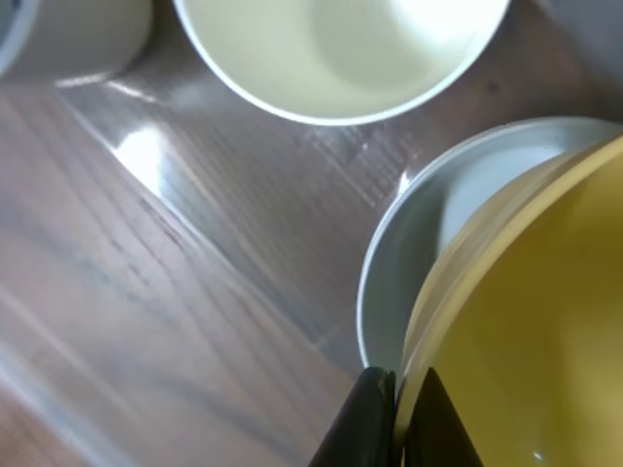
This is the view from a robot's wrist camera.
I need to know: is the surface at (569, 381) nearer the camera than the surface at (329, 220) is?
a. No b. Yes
b. Yes
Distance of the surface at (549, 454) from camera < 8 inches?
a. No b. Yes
b. Yes
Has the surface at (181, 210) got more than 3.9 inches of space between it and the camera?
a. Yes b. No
a. Yes
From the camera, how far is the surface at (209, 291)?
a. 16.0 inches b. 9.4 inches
b. 9.4 inches
